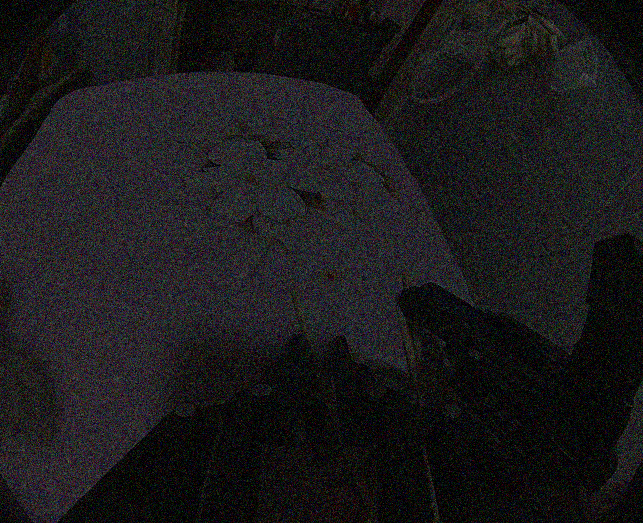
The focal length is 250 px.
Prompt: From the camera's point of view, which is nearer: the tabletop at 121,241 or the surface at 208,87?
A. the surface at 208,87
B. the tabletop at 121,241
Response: B

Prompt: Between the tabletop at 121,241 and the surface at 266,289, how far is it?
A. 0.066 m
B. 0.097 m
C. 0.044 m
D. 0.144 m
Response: B

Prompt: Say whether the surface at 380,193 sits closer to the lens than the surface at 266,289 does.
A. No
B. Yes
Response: A

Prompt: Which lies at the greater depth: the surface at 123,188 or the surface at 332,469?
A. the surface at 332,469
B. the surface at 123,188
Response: B

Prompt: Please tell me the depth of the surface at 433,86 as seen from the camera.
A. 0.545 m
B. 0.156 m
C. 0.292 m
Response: A

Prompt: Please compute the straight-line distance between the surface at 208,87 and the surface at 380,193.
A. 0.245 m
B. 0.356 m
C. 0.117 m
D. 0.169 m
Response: A

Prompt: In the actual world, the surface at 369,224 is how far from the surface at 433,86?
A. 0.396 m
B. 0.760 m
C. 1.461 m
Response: B

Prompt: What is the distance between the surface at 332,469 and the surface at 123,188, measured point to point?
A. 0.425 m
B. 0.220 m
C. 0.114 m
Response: B

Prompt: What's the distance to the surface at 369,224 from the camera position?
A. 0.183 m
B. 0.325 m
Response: A

